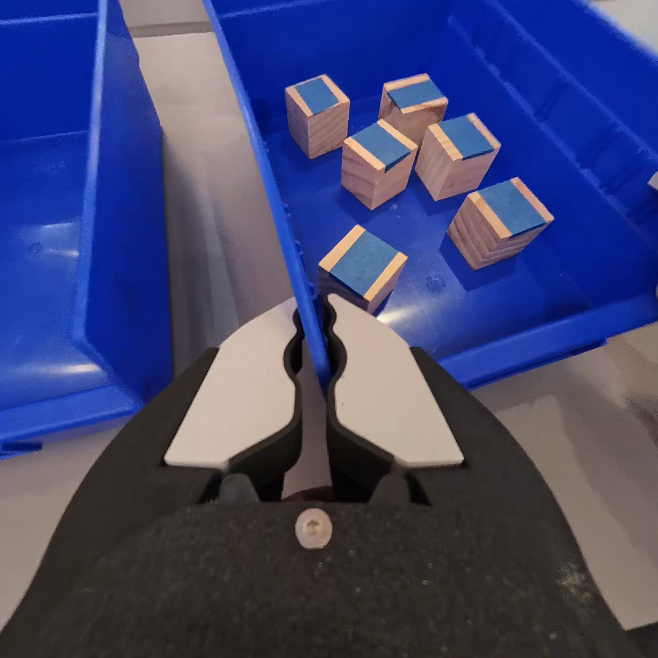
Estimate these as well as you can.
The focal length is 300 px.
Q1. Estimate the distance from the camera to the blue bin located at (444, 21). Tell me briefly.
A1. Roughly 24.8 cm.

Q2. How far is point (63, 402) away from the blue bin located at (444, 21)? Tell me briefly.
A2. Somewhere around 38.2 cm.

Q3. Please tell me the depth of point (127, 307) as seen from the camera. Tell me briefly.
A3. Somewhere near 12.9 cm.

